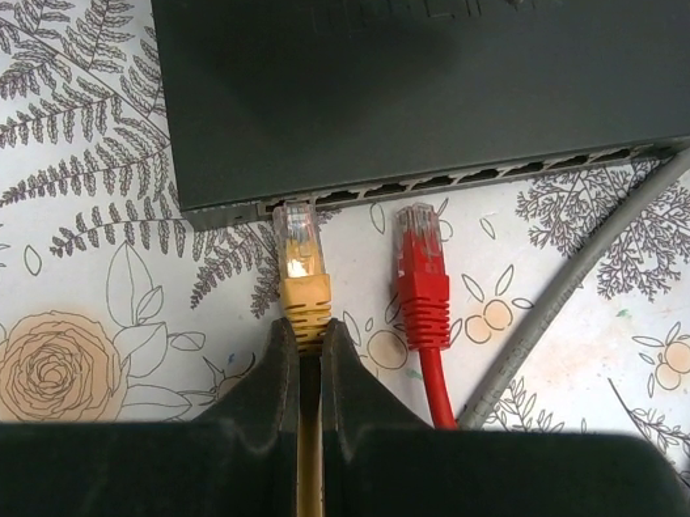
I want to know how far the switch port at <342, 196> is from the camera.
(a) 29.8 cm
(b) 15.1 cm
b
Distance from the desk at <43, 118> to the switch port at <342, 196>?
(a) 21.2 cm
(b) 9.7 cm
b
how far away is the yellow plug at <299, 257> from the camera in this shot
(a) 14.2 cm
(b) 9.7 cm
a
Give me the depth of the desk at <43, 118>.
(a) 15.6 cm
(b) 33.1 cm
a
How far is the spot at <407, 274> from where the picture was taken?
(a) 15.1 cm
(b) 29.8 cm
a
How much is the distance from the spot at <407, 274> to the yellow plug at <299, 257>?
(a) 2.2 cm
(b) 4.7 cm
(c) 3.2 cm
(d) 1.5 cm
c
how far away is the spot at <468, 81> from the camera in this shot
(a) 14.7 cm
(b) 43.8 cm
(c) 25.4 cm
(d) 75.4 cm
a
